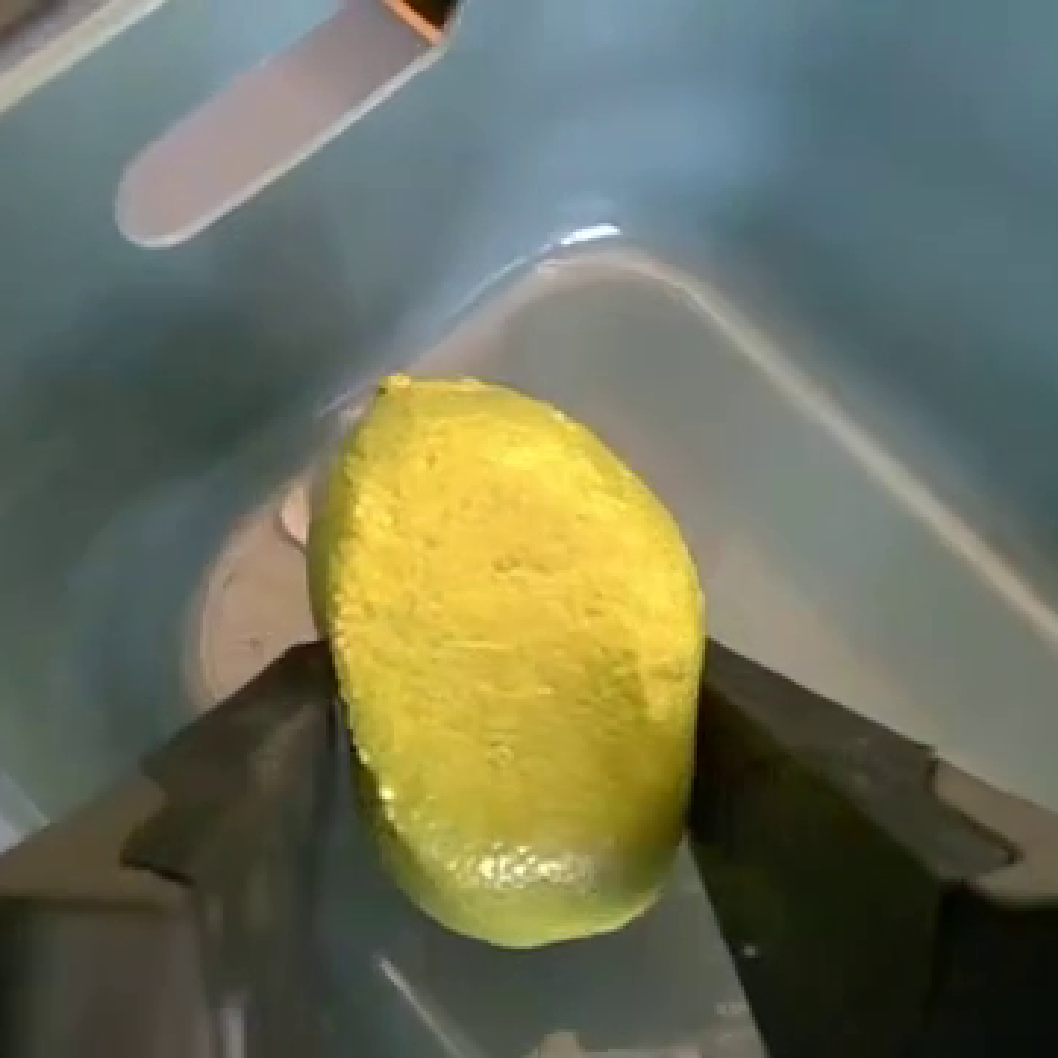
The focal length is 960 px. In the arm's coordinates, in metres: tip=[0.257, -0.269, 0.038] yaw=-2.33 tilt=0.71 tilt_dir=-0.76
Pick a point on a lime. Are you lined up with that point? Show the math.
Lime: at (509, 653)
Where the gripper would land if lowered straight down: (489, 691)
Gap right in the image ~ 0.000 m
Gap up in the image ~ 0.000 m
Image right, in the arm's axes = (cos(yaw), sin(yaw)) = (cos(-2.33), sin(-2.33)) = (-0.688, -0.725)
Image up, in the arm's axes = (-sin(yaw), cos(yaw)) = (0.725, -0.688)
Move = gap right * image right + gap up * image up = 0.000 * (-0.688, -0.725) + 0.000 * (0.725, -0.688) = (0.000, 0.000) m
Goal = tip + move = (0.257, -0.269) + (0.000, 0.000) = (0.257, -0.269) m
Distance to move = sqrt(0.000**2 + 0.000**2) = 0.000 m
Lined up (within 0.02 m)? 0.000 < 0.02, so yes
